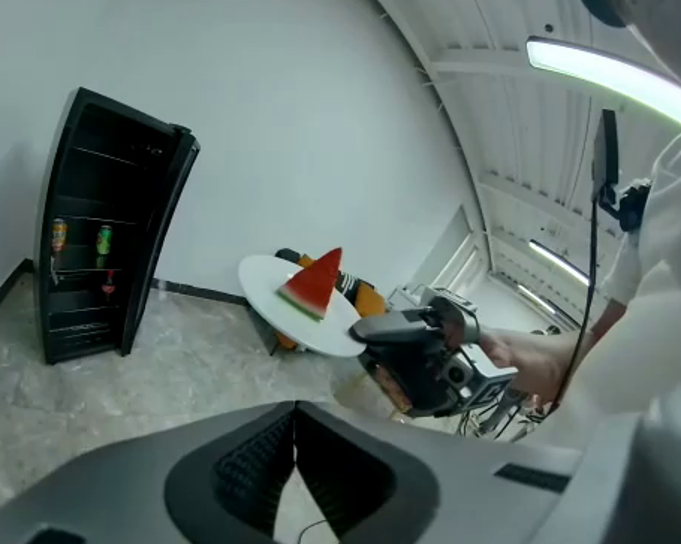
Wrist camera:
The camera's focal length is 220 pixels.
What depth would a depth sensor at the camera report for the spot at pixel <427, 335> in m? Close to 0.24 meters.
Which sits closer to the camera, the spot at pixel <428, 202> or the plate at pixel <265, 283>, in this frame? The nearer one is the plate at pixel <265, 283>.
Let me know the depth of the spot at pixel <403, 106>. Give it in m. 1.82 meters.
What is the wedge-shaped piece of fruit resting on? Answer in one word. Plate
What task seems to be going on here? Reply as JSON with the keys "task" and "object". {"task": "holding up a plate of food with another gripper", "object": "white plate with a slice of watermelon"}
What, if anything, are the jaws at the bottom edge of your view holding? The jaws at the bottom of the view are not holding anything visible.
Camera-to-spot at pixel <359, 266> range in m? 2.60 meters.
